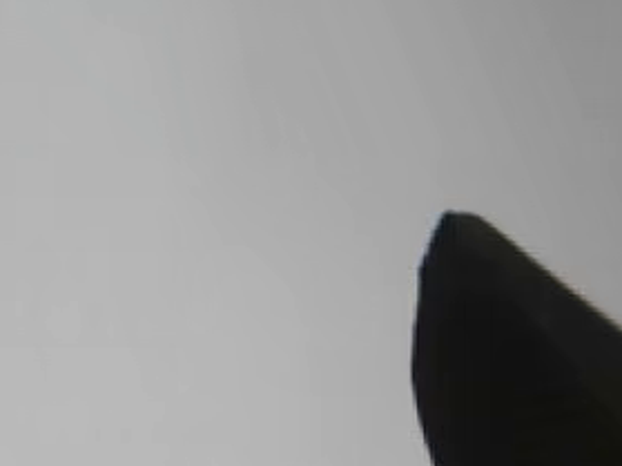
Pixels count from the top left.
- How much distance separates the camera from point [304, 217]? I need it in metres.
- Its depth is about 0.318 metres.
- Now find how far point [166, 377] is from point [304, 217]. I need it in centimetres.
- About 6.0 centimetres, straight-line.
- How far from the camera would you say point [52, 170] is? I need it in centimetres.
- Point [52, 170] sits about 30.3 centimetres away.
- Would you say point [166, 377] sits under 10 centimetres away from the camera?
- no
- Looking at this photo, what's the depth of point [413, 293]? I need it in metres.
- That's 0.327 metres.
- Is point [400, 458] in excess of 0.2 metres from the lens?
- yes
